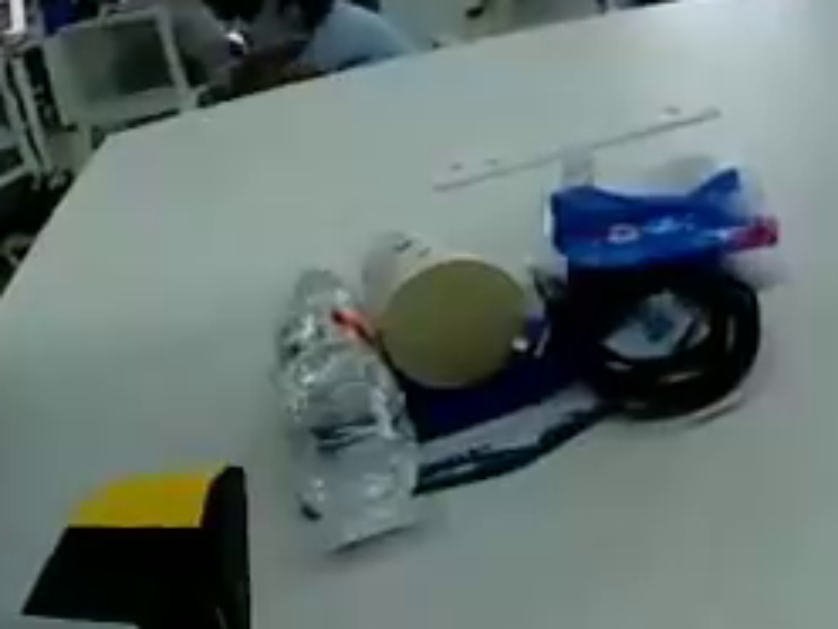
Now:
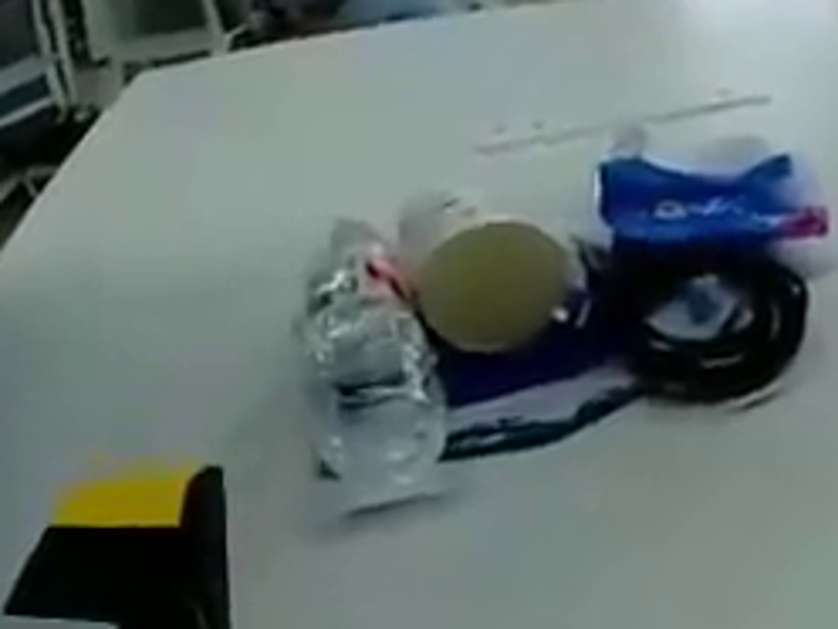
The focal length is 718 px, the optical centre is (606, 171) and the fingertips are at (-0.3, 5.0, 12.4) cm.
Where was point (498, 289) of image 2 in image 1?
[457, 326]
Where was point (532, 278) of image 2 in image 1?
[490, 313]
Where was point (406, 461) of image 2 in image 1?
[383, 495]
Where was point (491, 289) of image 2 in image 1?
[451, 326]
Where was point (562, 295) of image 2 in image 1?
[521, 326]
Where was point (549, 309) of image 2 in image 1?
[509, 340]
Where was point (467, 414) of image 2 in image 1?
[438, 447]
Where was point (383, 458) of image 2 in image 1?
[361, 494]
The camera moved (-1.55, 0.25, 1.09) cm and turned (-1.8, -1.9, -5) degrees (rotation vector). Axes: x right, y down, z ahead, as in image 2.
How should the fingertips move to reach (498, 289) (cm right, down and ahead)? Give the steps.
Match in image 1: (457, 326)
Lens distortion: too large to triangulate
Estimated depth: about 32.2 cm
Right of the camera = (x - centre x) * depth / focal length = (498 - 606) * 32.2 / 718 = -4.8 cm
Down from the camera = (y - centre y) * depth / focal length = (289 - 171) * 32.2 / 718 = 5.3 cm
Offset = (right, down, depth) - fingertips = (-4.8, 5.3, 32.2) - (-0.3, 5.0, 12.4) = (-4.5, 0.3, 19.8) cm
Would closing now pinch that exact spot? no
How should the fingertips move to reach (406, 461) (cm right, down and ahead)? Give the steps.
Match in image 1: (383, 495)
Lens distortion: too large to triangulate
Estimated depth: about 27.0 cm
Right of the camera: about -8.2 cm
Down from the camera: about 11.9 cm
Offset = (right, down, depth) - fingertips = (-8.2, 11.9, 27.0) - (-0.3, 5.0, 12.4) = (-7.9, 6.9, 14.6) cm
Would closing now pinch that exact spot? no
